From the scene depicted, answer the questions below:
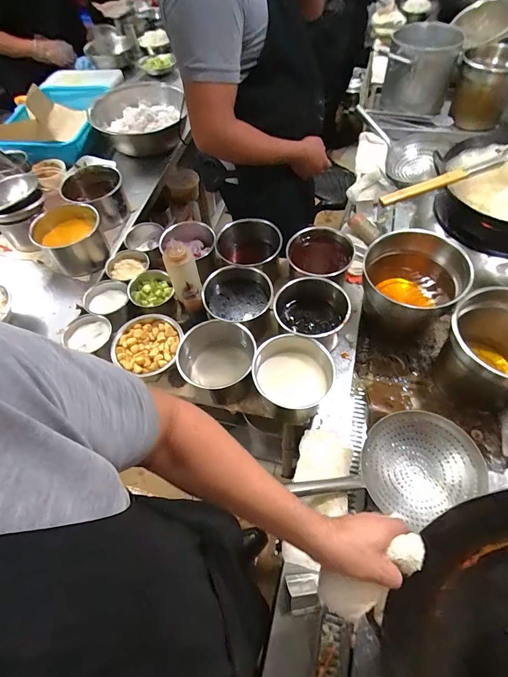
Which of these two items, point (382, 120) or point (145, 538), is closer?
point (145, 538)

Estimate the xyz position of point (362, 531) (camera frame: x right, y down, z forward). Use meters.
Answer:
(0.129, 0.229, 0.428)

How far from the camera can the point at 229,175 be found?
103.3 cm

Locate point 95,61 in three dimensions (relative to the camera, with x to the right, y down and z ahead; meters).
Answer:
(-0.679, -1.187, 1.545)

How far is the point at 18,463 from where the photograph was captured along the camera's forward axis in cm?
20.0

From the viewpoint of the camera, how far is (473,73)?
118.5 centimetres

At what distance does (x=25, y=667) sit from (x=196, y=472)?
0.851ft

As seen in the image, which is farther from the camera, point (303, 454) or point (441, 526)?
point (303, 454)

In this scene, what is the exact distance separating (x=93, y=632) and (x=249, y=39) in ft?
3.29

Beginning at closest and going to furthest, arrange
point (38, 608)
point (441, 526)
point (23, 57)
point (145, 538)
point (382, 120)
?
1. point (38, 608)
2. point (145, 538)
3. point (441, 526)
4. point (382, 120)
5. point (23, 57)

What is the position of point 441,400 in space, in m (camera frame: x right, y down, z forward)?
(0.441, 0.146, 0.848)

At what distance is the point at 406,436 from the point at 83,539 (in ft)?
2.36

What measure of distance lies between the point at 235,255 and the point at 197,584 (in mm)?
823

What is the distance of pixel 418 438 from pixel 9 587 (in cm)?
77.1

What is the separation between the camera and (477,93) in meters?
1.20

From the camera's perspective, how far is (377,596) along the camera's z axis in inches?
16.52

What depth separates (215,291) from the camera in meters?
0.91

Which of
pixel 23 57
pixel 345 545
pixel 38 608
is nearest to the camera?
pixel 38 608

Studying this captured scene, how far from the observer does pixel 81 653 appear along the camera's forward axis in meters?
0.20

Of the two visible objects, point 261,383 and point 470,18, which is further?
point 470,18

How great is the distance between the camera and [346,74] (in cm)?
208.0

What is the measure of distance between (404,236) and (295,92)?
18.52 inches

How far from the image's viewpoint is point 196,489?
43.5 cm
